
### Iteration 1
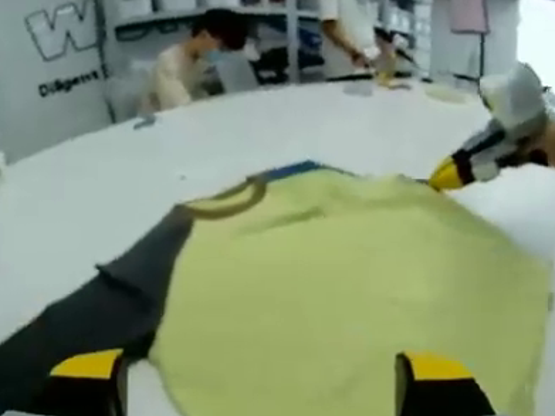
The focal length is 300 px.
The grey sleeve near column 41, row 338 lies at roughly 19.3 centimetres from the camera.
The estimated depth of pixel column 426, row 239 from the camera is 31.6 centimetres.
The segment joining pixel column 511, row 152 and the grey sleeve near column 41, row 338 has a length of 51.8 centimetres.

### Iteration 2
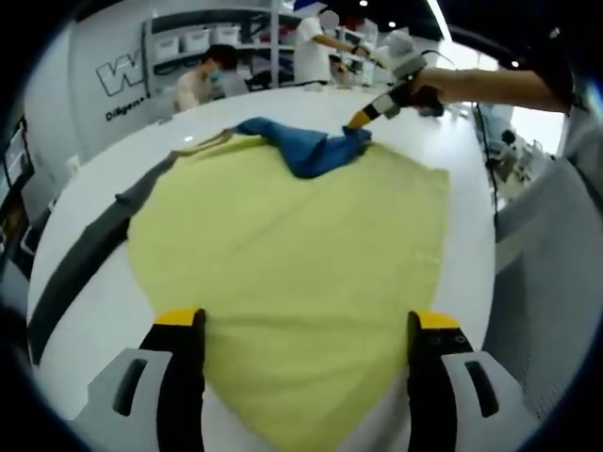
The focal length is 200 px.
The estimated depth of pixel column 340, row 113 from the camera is 51.0 centimetres.
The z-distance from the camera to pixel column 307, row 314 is 12.1 centimetres.
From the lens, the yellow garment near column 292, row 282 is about 13.7 centimetres away.

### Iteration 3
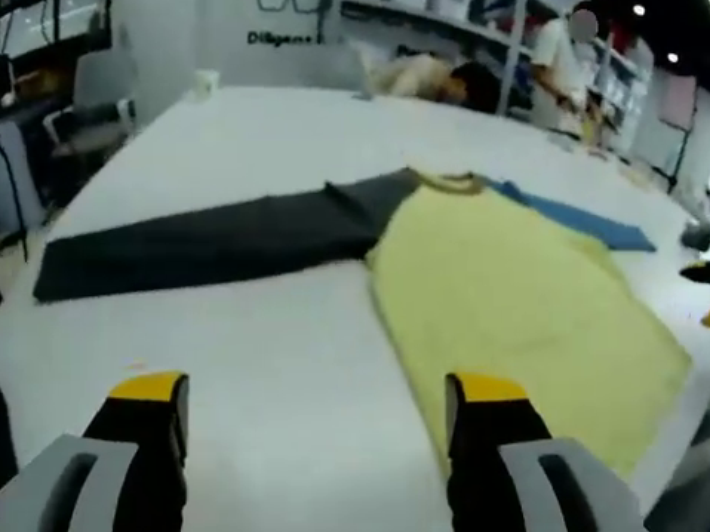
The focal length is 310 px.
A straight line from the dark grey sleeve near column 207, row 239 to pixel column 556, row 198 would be 58.1 centimetres long.
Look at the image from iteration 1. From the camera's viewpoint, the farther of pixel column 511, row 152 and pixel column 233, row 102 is pixel column 233, row 102.
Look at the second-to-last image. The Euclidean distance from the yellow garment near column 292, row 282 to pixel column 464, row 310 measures 14.2 centimetres.
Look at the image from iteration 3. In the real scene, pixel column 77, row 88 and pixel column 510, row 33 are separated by 330.2 centimetres, point to point.
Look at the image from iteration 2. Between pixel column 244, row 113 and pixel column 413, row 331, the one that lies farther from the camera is pixel column 244, row 113.
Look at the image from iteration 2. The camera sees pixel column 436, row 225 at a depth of 18.2 centimetres.
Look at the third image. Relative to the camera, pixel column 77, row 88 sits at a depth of 113.8 centimetres.
